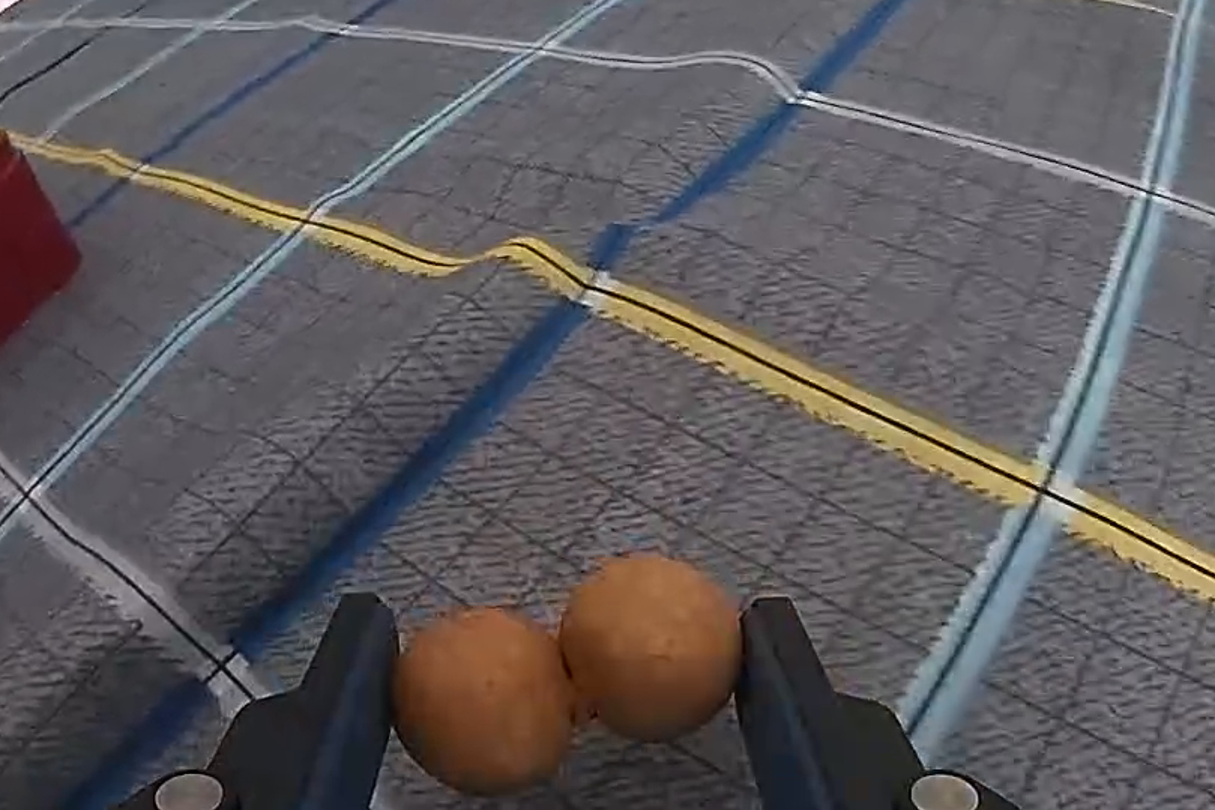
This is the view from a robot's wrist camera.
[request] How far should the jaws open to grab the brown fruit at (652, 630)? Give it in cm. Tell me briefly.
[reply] roughly 2.2cm
